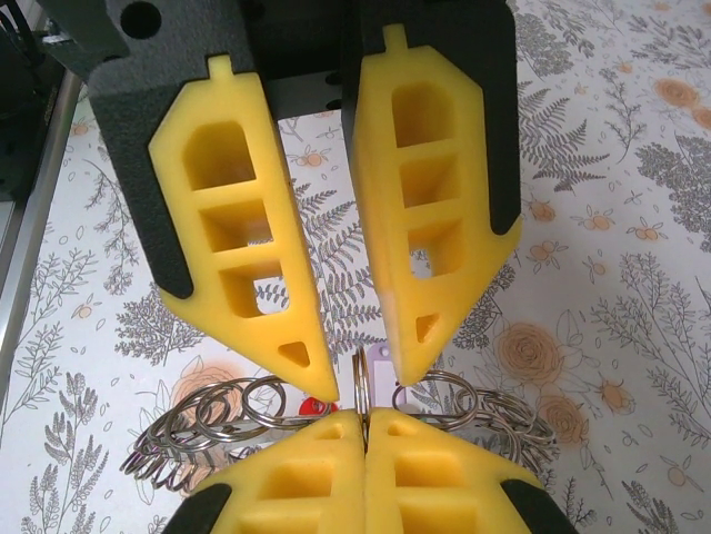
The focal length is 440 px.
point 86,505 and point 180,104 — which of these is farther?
point 86,505

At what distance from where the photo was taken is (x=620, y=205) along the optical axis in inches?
13.21

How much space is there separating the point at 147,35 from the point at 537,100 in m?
0.40

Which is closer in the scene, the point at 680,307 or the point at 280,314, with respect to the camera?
the point at 280,314

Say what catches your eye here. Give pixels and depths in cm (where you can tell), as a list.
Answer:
- coiled keyring (167, 451)
- table (621, 368): 26.7 cm
- thin upright ring (361, 372)

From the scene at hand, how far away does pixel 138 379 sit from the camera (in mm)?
251

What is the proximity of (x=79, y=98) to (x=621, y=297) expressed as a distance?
0.46 metres

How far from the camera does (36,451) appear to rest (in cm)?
22.9

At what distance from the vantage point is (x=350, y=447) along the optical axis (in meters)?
0.07

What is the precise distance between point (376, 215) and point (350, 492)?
48 millimetres

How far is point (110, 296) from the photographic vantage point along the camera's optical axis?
27.7 centimetres

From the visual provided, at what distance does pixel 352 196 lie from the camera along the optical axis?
32.7 centimetres

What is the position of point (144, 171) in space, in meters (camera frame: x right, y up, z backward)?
(-0.036, 0.016, -0.072)

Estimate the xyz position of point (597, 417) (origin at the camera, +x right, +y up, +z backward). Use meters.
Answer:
(0.139, -0.088, -0.251)

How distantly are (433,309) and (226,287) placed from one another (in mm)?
39

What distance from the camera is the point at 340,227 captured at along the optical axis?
31.3 cm

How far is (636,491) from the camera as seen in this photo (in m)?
0.23

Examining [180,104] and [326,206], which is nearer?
[180,104]
